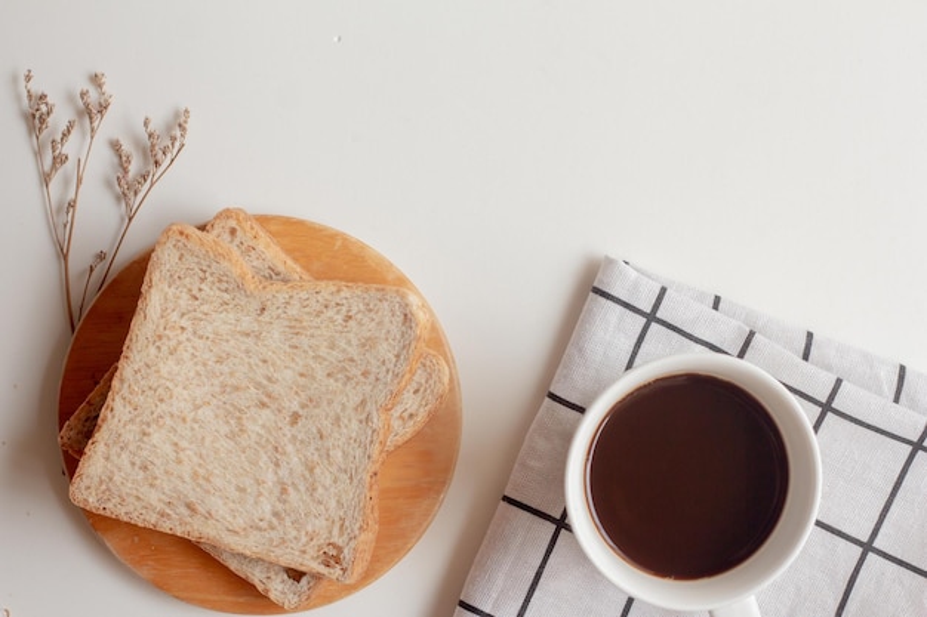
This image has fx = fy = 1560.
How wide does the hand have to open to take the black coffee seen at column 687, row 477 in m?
Approx. 0.075 m
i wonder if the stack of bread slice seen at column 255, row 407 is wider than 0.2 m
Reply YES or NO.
NO
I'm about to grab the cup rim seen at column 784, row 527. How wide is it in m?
Approx. 0.093 m
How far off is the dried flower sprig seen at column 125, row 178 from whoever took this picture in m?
Approx. 0.645 m
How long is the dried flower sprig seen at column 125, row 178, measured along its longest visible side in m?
Approx. 0.106 m
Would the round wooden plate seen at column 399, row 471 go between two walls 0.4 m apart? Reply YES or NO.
YES
